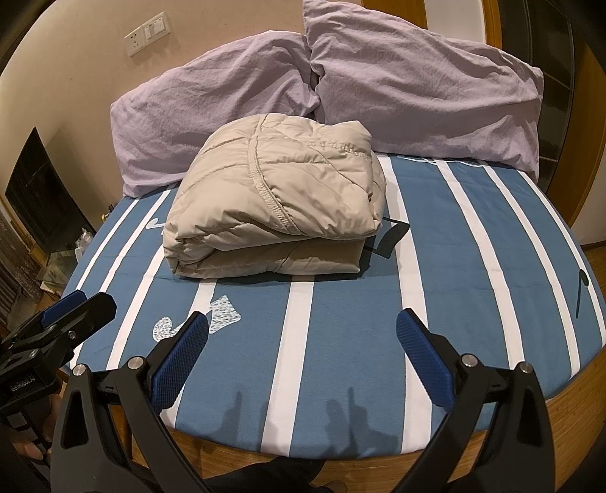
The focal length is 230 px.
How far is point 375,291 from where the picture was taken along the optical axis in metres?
0.256

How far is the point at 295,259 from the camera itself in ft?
0.866

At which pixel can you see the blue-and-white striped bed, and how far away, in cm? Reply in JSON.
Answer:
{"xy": [474, 266], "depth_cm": 24.7}

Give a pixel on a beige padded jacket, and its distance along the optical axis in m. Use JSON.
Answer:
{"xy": [277, 201], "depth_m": 0.235}

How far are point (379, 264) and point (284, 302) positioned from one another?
12.6 centimetres

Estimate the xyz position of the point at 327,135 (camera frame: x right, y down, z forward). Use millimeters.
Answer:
(35, -150, 289)

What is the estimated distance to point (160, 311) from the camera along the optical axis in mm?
280

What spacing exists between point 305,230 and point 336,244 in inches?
1.81

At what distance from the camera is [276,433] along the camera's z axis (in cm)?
16.9

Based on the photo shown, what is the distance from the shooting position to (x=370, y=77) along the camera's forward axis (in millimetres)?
346

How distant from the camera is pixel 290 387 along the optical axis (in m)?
0.200

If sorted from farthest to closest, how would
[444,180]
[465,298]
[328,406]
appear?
[444,180] → [465,298] → [328,406]

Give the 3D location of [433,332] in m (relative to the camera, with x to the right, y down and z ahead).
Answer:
(0.141, 0.091, 0.208)

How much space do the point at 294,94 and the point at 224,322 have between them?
45.9 cm

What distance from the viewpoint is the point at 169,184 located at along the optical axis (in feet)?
1.785

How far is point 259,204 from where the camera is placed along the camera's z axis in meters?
0.231

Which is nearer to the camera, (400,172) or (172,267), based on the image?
(172,267)

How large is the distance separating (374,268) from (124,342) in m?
0.376
